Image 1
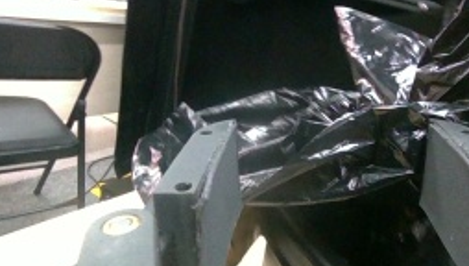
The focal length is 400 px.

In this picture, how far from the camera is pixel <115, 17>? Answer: about 5.7 ft
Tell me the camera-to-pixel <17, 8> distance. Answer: about 4.8 ft
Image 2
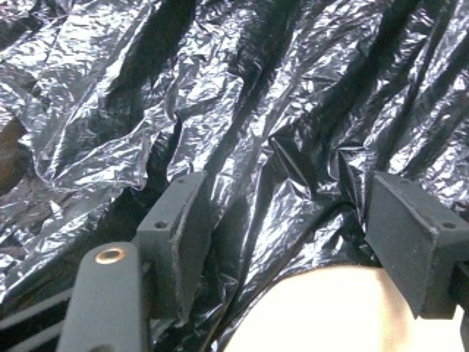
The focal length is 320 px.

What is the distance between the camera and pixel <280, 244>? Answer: about 0.3 ft
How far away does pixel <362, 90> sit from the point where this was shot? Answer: about 0.4 ft
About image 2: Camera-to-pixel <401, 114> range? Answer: about 0.4 ft
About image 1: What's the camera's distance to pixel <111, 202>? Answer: about 2.0 ft
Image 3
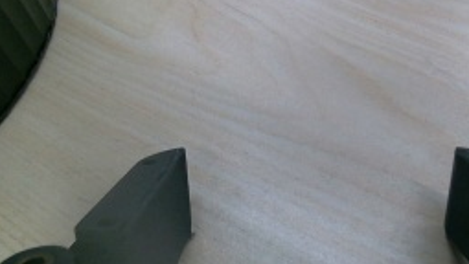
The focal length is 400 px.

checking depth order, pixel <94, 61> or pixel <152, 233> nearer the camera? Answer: pixel <152, 233>
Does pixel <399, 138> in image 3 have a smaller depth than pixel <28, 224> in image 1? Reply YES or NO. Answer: YES
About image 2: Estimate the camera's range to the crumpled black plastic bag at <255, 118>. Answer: about 0.4 ft
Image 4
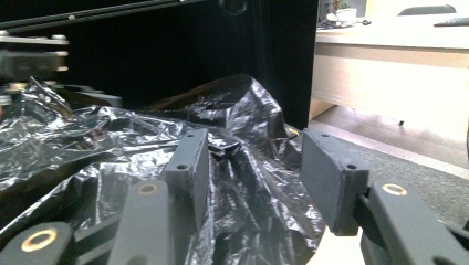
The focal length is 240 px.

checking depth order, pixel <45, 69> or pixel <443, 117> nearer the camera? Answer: pixel <45, 69>
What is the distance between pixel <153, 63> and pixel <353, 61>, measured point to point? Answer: about 4.0 ft
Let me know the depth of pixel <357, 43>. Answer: about 4.8 ft
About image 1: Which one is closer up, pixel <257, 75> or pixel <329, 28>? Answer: pixel <329, 28>
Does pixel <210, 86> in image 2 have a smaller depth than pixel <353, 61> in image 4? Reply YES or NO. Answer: YES
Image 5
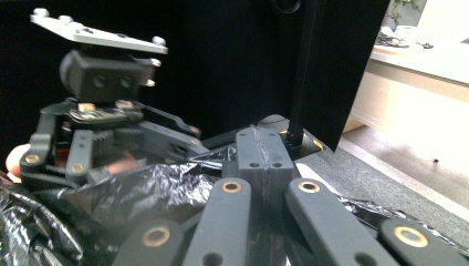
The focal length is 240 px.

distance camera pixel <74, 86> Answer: about 0.5 ft
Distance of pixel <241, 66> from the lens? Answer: about 4.9 ft
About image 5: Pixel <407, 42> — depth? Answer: about 4.9 ft
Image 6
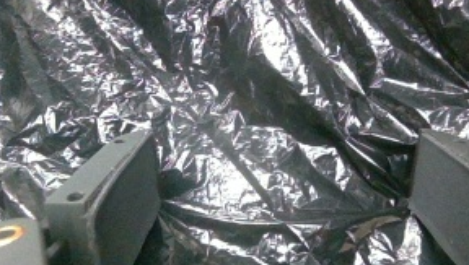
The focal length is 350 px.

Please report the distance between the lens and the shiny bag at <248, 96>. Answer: about 0.4 ft
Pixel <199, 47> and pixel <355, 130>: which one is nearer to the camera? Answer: pixel <355, 130>
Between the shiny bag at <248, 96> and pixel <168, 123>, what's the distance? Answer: about 0.1 ft
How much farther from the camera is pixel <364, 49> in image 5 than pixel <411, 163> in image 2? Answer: 3.5 ft
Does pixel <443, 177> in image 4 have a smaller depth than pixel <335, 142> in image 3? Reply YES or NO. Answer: NO
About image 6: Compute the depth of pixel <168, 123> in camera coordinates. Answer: about 0.4 ft
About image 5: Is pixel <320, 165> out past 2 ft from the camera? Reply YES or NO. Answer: YES
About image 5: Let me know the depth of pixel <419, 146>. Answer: about 4.6 ft
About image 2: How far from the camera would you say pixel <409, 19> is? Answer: about 0.4 ft
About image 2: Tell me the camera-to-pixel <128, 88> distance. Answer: about 0.5 ft
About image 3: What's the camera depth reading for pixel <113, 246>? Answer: about 0.2 ft
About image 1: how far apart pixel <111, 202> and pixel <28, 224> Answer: about 3.5 ft
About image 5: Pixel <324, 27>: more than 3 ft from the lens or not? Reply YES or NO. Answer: YES
